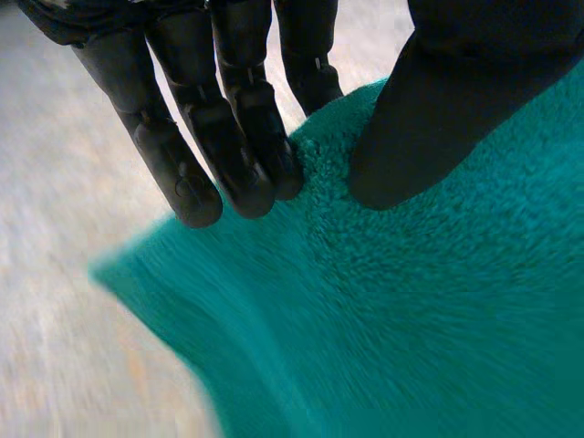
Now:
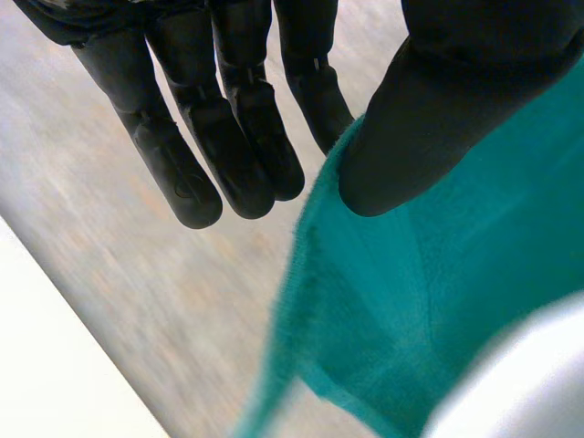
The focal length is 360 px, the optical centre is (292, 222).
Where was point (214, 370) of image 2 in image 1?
out of view
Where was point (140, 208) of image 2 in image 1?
[113, 352]
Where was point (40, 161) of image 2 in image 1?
[29, 271]
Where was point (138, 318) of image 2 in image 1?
out of view
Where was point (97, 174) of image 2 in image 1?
[81, 299]
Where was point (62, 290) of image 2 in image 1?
out of view
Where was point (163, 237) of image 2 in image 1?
[125, 396]
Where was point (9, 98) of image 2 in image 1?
[32, 201]
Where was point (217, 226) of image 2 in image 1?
[194, 398]
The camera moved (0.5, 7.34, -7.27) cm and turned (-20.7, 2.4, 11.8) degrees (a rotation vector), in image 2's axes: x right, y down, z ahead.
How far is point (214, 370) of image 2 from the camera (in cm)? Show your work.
Match in image 1: out of view, so can't triangulate
Depth by eye ≈ 58.4 cm
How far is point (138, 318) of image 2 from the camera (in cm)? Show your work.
Match in image 1: out of view, so can't triangulate
Depth by eye ≈ 60.6 cm
